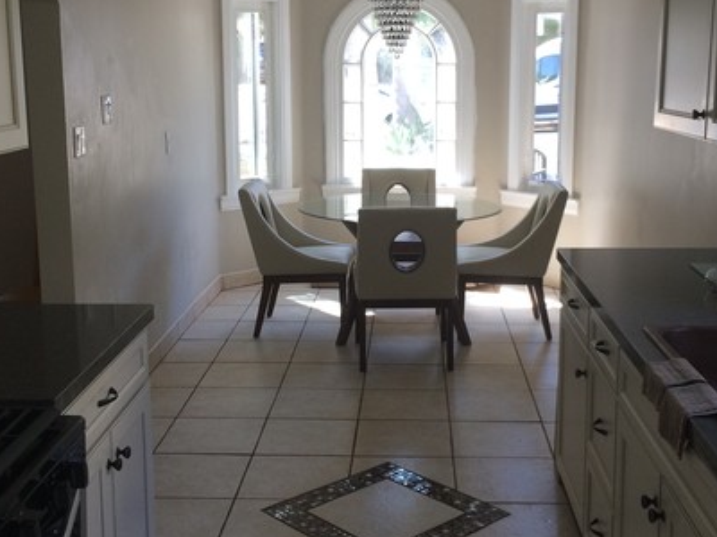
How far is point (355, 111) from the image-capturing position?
6946mm

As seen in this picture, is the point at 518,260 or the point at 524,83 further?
the point at 524,83

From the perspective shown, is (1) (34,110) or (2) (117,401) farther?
(1) (34,110)

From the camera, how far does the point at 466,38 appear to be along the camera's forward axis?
6.69m

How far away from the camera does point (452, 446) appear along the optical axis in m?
3.93

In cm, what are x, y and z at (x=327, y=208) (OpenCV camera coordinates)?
(-18, -34, 559)

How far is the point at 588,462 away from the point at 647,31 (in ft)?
8.49

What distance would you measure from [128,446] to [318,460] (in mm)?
1442

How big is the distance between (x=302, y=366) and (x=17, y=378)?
2.90 metres

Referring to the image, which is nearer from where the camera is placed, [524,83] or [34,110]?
[34,110]

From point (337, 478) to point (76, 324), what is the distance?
144 cm

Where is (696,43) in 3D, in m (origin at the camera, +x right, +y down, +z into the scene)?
(1.00, -0.66, 2.86)

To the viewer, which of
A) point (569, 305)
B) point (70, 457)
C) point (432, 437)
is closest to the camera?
point (70, 457)

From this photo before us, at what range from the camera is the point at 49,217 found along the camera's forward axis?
3.86 m

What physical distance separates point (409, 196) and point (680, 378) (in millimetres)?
4232

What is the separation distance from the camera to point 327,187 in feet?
22.6

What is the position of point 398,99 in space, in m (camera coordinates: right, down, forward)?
(0.29, -1.20, 6.95)

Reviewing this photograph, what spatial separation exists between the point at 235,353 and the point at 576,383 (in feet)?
8.11

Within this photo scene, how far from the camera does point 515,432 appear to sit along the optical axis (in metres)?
4.06

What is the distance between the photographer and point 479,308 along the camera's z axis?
610 centimetres

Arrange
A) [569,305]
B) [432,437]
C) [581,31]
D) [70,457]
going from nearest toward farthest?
[70,457]
[569,305]
[432,437]
[581,31]

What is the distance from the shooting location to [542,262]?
5284 mm

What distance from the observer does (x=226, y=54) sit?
6440 millimetres
